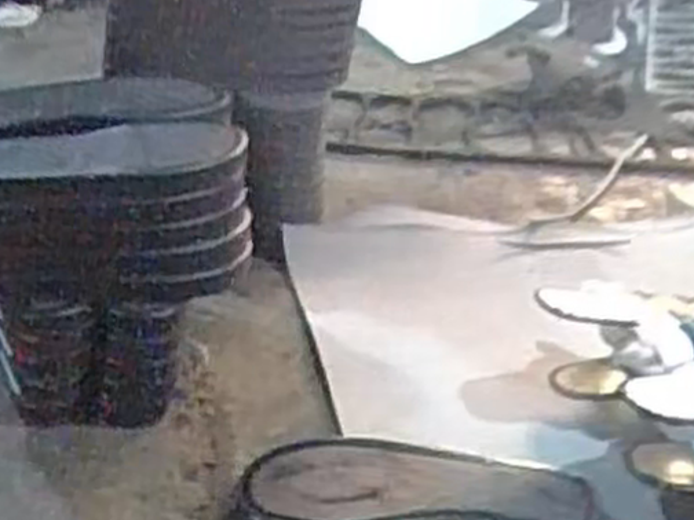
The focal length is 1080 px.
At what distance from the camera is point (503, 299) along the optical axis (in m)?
1.059

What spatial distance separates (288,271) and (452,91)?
2.018 ft

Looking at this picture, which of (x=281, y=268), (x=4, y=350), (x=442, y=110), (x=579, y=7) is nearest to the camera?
(x=4, y=350)

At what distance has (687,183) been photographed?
1303 mm

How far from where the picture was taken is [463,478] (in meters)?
0.810

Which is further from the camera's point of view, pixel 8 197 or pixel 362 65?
pixel 362 65

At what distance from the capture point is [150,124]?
83.7 cm

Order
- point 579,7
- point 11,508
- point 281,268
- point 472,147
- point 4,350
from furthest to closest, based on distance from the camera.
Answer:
point 579,7, point 472,147, point 281,268, point 4,350, point 11,508

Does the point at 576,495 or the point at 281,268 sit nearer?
the point at 576,495

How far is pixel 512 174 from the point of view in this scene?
134.9 cm

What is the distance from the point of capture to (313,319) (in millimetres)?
1045

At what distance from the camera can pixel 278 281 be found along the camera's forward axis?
43.20 inches

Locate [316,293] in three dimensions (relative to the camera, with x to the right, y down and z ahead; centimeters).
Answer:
(-3.1, 3.3, 107.2)

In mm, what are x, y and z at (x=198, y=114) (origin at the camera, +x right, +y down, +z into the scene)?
(-117, -115, 848)

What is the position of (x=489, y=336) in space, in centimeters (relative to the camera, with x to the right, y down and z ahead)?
(13.2, 7.1, 101.2)

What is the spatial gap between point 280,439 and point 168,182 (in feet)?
0.751

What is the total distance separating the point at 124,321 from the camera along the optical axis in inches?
33.40

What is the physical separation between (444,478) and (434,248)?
359 mm

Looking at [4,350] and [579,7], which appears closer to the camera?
[4,350]

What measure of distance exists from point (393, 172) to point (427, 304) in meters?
0.299

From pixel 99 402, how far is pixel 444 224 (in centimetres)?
44.5

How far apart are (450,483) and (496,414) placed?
121 mm

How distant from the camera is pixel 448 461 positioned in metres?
0.823
